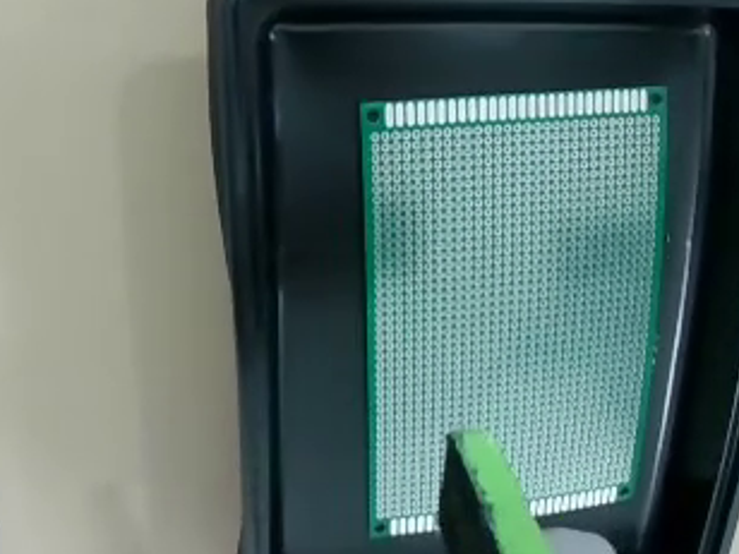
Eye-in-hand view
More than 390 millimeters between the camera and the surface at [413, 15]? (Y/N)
N
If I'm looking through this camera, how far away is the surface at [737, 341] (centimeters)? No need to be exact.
22 centimeters
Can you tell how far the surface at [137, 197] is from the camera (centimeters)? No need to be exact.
20 centimeters
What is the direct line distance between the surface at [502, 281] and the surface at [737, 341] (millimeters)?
66 millimeters
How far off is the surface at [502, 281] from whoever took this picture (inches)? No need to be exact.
9 inches
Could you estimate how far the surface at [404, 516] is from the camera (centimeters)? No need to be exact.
24 centimeters
